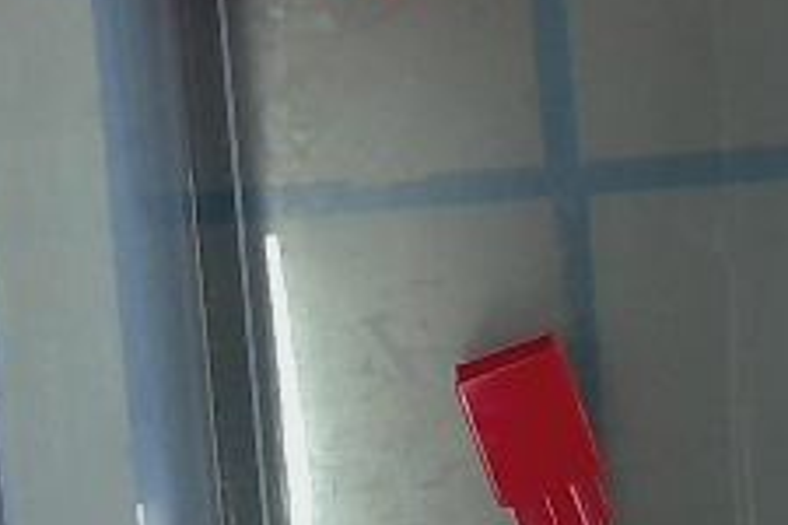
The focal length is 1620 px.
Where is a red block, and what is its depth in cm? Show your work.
Position in the image: (527, 418)
Edge pixels: (483, 468), (589, 433)
Apparent size = √((589 − 483)² + (468 − 433)²) = 112 px
Actual size ≈ 3.0 cm
Distance from the camera = focal length × actual size / apparent size = 1620 × 3.0 / 112 = 43.4 cm
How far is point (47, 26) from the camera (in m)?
0.364
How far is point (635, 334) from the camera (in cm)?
47.2
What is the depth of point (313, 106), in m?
0.464
